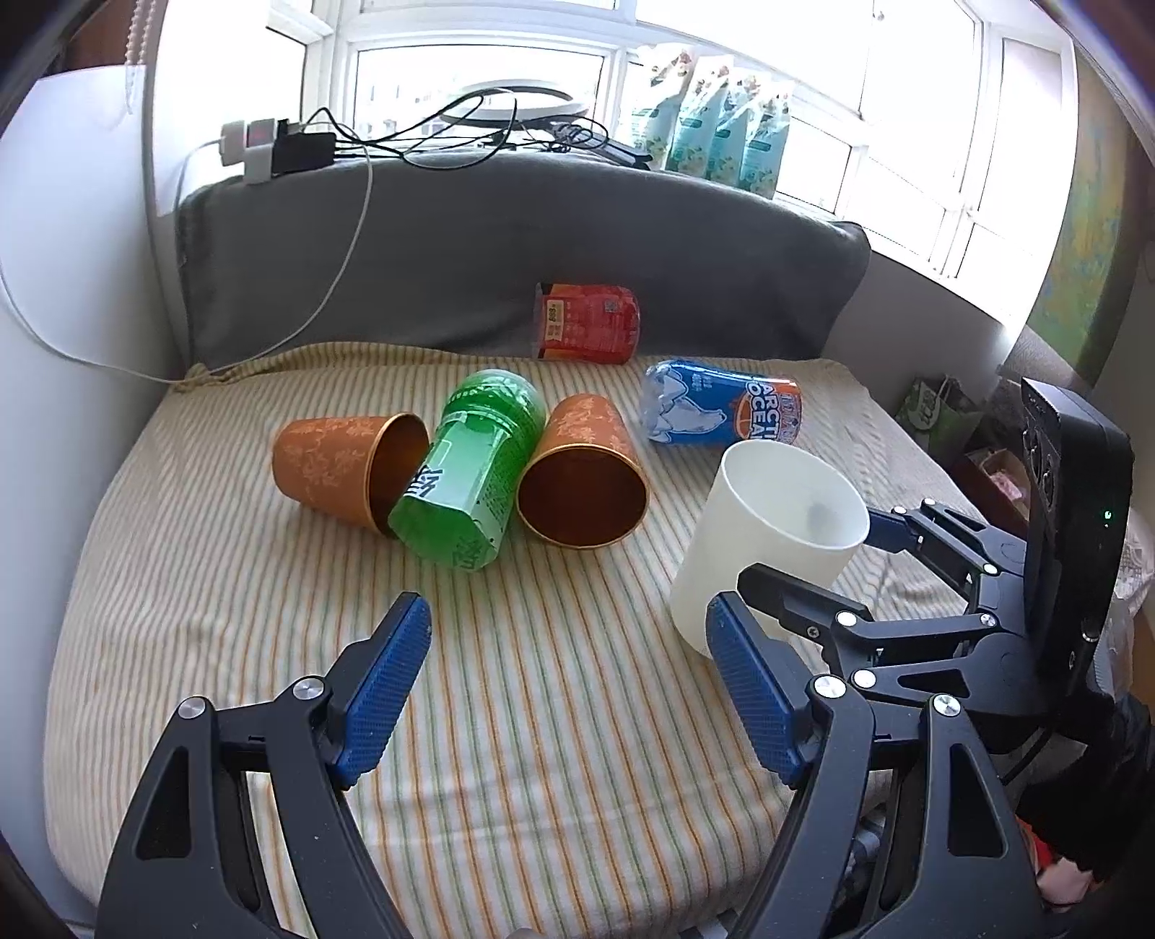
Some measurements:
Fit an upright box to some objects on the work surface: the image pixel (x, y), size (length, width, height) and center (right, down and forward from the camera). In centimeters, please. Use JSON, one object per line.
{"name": "green plastic bottle", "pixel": [455, 511], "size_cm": [10.6, 5.9, 6.2], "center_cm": [-5.8, 0.0, 25.2]}

